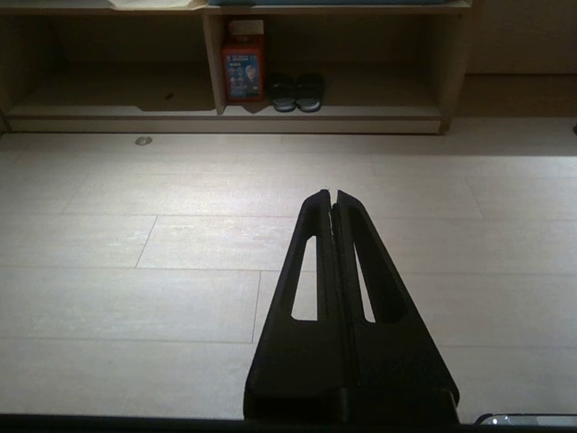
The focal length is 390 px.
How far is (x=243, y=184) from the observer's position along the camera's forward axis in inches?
48.74

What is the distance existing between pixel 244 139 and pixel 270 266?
605 mm

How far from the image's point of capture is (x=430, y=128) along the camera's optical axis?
1.410 metres

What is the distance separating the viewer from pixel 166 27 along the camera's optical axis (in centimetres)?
169.4

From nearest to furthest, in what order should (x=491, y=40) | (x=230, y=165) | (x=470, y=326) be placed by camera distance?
1. (x=470, y=326)
2. (x=230, y=165)
3. (x=491, y=40)

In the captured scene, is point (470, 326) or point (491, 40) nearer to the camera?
point (470, 326)

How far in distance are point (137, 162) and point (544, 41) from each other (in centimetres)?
175.4

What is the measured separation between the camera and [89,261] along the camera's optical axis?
1022mm

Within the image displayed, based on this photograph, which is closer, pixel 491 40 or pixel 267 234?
pixel 267 234

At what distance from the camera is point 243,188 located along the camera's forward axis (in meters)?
1.223

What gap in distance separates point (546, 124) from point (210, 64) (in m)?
1.251

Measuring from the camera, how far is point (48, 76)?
1.679 meters

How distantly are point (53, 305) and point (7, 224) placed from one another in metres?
0.375

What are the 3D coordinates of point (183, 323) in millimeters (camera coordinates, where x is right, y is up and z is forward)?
(-234, -239, 877)

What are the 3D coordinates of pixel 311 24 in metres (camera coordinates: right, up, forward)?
(0.094, 0.798, 1.636)

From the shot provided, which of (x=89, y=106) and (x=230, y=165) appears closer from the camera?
(x=230, y=165)

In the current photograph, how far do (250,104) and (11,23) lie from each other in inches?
37.03

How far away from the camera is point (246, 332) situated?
0.857 meters

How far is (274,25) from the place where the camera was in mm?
1651

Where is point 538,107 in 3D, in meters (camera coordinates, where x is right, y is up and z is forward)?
(1.004, 0.435, 1.544)

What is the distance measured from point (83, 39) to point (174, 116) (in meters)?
0.722

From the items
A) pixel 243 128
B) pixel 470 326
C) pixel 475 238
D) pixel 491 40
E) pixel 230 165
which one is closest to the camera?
pixel 470 326

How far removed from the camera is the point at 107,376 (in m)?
0.792
